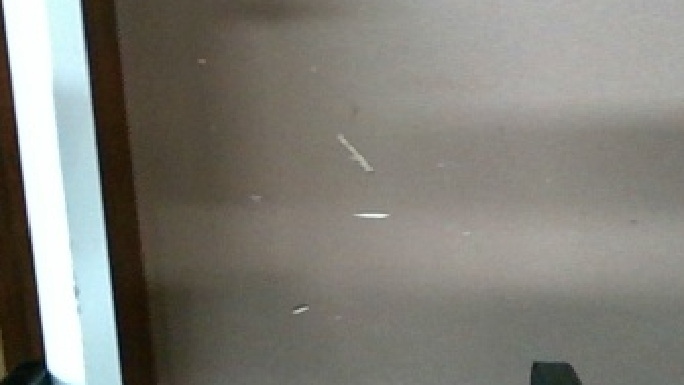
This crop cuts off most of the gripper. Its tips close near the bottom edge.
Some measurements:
Input: What two moves in the plane perpendicular to the gripper's axis would put the TCP in line with the handle near [60, 198] in m? A rough figure will do.
Output: Left by 0.04 metres, then up by 0.04 metres
